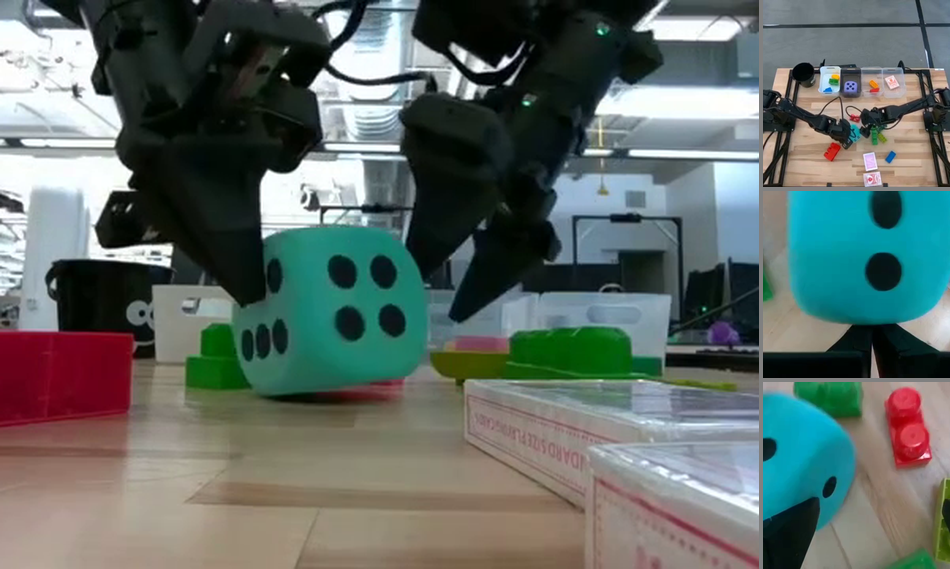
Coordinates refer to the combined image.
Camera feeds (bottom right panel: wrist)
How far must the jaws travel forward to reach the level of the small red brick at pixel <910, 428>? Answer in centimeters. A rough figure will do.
I'd say 4 cm.
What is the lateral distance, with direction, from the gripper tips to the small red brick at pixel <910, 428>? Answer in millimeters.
Approximately 24 mm to the right.
